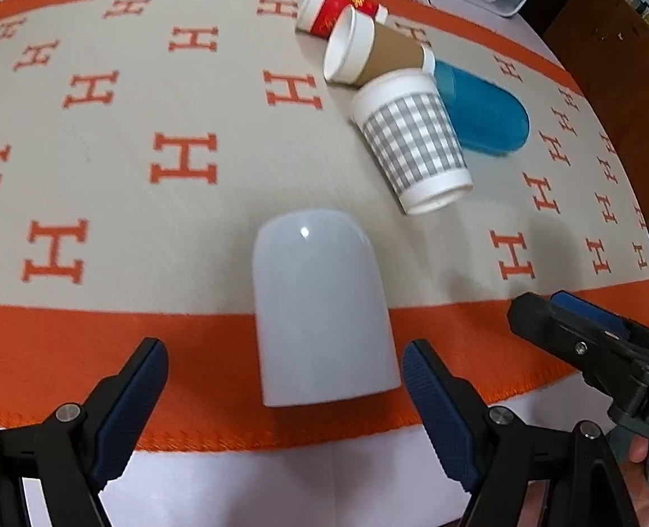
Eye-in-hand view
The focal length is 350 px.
**If you stretched a string from the grey checked paper cup at (412, 144) straight to the blue plastic cup at (483, 116), how long would it be in cm? Number only.**
10.9

**From where the camera stands, is the red cup at (336, 9) or the grey checked paper cup at (412, 144) closer?**
grey checked paper cup

**Compute the depth of the pale grey-white cup at (321, 310) in camera coordinates. [cm] Number only.**
14.5

**Could you tell me how far apart the red cup at (336, 9) and the pale grey-white cup at (321, 310) really are in cm? Number only.**
27.5

**Please compute the straight-line distance between the brown-sleeved cup at (376, 51) and the point at (500, 404). [cm] Number only.**
28.1

**Quick one: the blue plastic cup at (483, 116) nearer the lens than the point at (383, 463)?**
nope

**What's the range from the camera to the point at (292, 136) in cm? Number only.**
24.3

